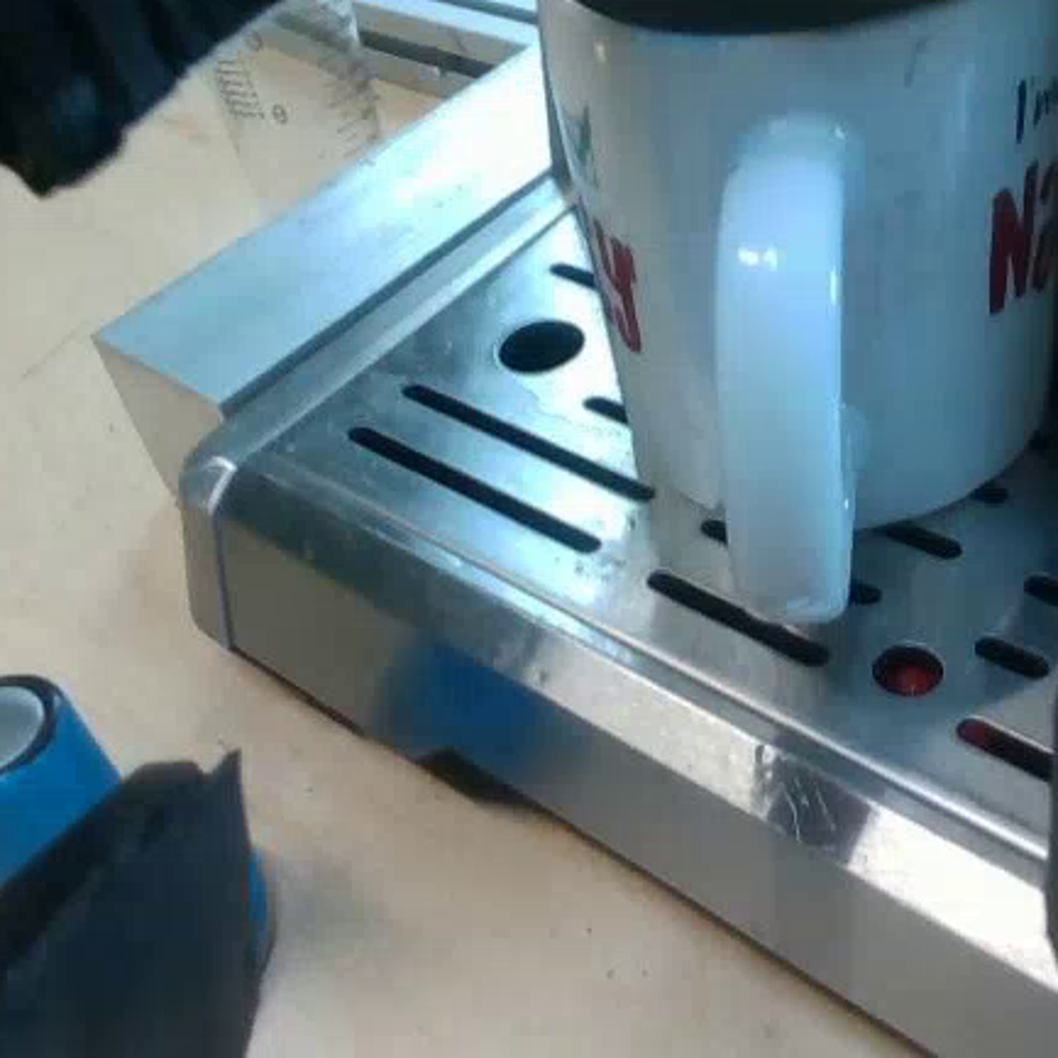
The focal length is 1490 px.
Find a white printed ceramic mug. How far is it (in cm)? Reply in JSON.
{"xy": [807, 81], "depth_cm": 19.9}
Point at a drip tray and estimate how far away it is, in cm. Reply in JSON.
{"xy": [423, 533], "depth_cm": 27.6}
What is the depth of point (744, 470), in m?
0.195
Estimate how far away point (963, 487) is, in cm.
26.0
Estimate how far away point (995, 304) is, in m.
0.235
